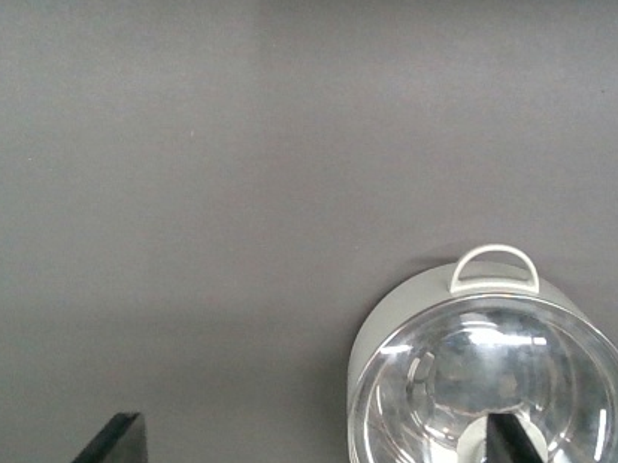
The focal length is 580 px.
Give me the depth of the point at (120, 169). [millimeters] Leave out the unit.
594
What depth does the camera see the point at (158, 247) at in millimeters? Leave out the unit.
601
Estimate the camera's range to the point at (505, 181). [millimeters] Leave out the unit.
560
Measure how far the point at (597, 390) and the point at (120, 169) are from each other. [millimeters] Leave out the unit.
497
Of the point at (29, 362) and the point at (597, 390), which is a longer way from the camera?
point at (29, 362)
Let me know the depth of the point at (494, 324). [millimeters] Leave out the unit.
539
